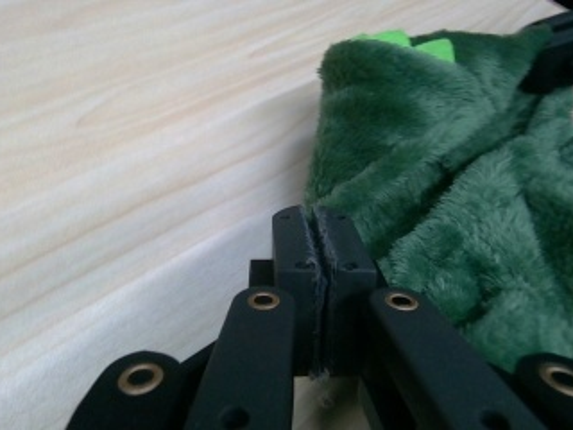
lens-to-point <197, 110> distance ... 7.2 inches
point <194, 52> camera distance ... 8.1 inches
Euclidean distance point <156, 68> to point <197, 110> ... 1.4 inches
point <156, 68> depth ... 7.6 inches
